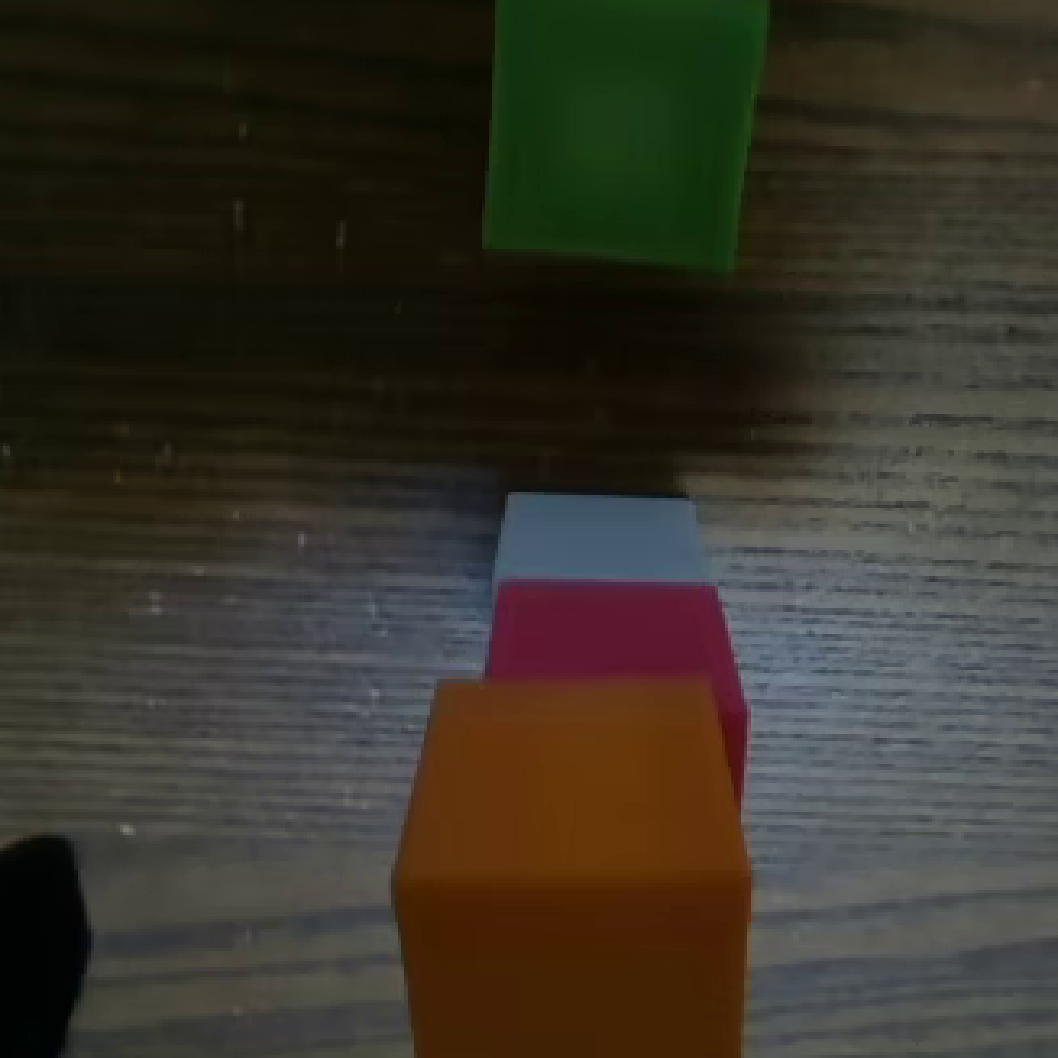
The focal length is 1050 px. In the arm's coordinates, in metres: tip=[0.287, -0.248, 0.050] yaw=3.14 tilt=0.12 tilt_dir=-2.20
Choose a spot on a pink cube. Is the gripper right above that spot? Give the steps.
Pink cube: pixel (616, 632)
Going straight down, the gripper lands at: (574, 911)
Gap right in the picture ≈ 0.005 m
Gap up in the picture ≈ 0.016 m
Picture right, in the arm's axes = (cos(yaw), sin(yaw)) = (cos(3.14), sin(3.14)) = (-1.000, 0.002)
Picture up, in the arm's axes = (-sin(yaw), cos(yaw)) = (-0.002, -1.000)
Move = gap right * picture right + gap up * picture up = 0.005 * (-1.000, 0.002) + 0.016 * (-0.002, -1.000) = (-0.005, -0.016) m
Goal = tip + move = (0.287, -0.248) + (-0.005, -0.016) = (0.282, -0.264) m
Length of the move = sqrt((-0.005)^2 + (-0.016)^2) = 0.017 m
Lined up (within 0.02 m)? 0.017 < 0.02, so yes
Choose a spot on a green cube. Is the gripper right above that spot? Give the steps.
Green cube: pixel (622, 118)
Going straight down, the gripper lands at: (574, 911)
Gap right in the picture ≈ 0.006 m
Gap up in the picture ≈ 0.068 m
Picture right, in the arm's axes = (cos(yaw), sin(yaw)) = (cos(3.14), sin(3.14)) = (-1.000, 0.002)
Picture up, in the arm's axes = (-sin(yaw), cos(yaw)) = (-0.002, -1.000)
Move = gap right * picture right + gap up * picture up = 0.006 * (-1.000, 0.002) + 0.068 * (-0.002, -1.000) = (-0.006, -0.068) m
Goal = tip + move = (0.287, -0.248) + (-0.006, -0.068) = (0.281, -0.316) m
Length of the move = sqrt((-0.006)^2 + (-0.068)^2) = 0.068 m
Lined up (within 0.02 m)? 0.068 >= 0.02, so no
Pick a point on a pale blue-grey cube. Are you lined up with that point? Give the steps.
Pale blue-grey cube: pixel (603, 538)
Going straight down, the gripper lands at: (574, 911)
Gap right in the picture ≈ 0.005 m
Gap up in the picture ≈ 0.018 m
Picture right, in the arm's axes = (cos(yaw), sin(yaw)) = (cos(3.14), sin(3.14)) = (-1.000, 0.002)
Picture up, in the arm's axes = (-sin(yaw), cos(yaw)) = (-0.002, -1.000)
Move = gap right * picture right + gap up * picture up = 0.005 * (-1.000, 0.002) + 0.018 * (-0.002, -1.000) = (-0.005, -0.018) m
Goal = tip + move = (0.287, -0.248) + (-0.005, -0.018) = (0.282, -0.266) m
Length of the move = sqrt((-0.005)^2 + (-0.018)^2) = 0.019 m
Lined up (within 0.02 m)? 0.019 < 0.02, so yes
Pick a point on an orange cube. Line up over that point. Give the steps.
Orange cube: pixel (571, 787)
Going straight down, the gripper lands at: (574, 911)
Gap right in the picture ≈ 0.000 m
Gap up in the picture ≈ 0.018 m
Picture right, in the arm's axes = (cos(yaw), sin(yaw)) = (cos(3.14), sin(3.14)) = (-1.000, 0.002)
Picture up, in the arm's axes = (-sin(yaw), cos(yaw)) = (-0.002, -1.000)
Move = gap right * picture right + gap up * picture up = 0.000 * (-1.000, 0.002) + 0.018 * (-0.002, -1.000) = (0.000, -0.018) m
Goal = tip + move = (0.287, -0.248) + (0.000, -0.018) = (0.287, -0.266) m
Length of the move = sqrt(0.000^2 + (-0.018)^2) = 0.018 m
Lined up to begin with (within 0.02 m)? 0.018 < 0.02, so yes
